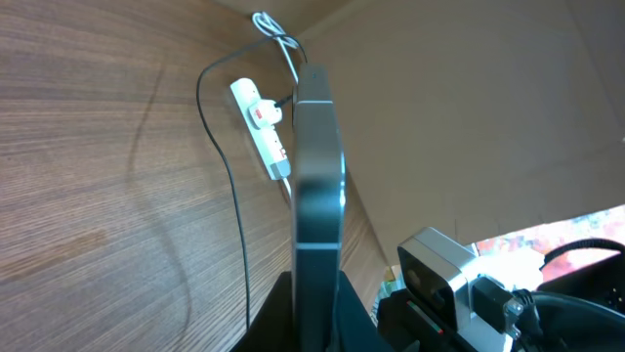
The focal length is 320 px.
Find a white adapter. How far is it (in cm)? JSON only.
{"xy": [261, 113], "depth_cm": 57.0}
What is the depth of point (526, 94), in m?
0.794
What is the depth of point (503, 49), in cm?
79.3
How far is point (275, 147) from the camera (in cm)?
61.5
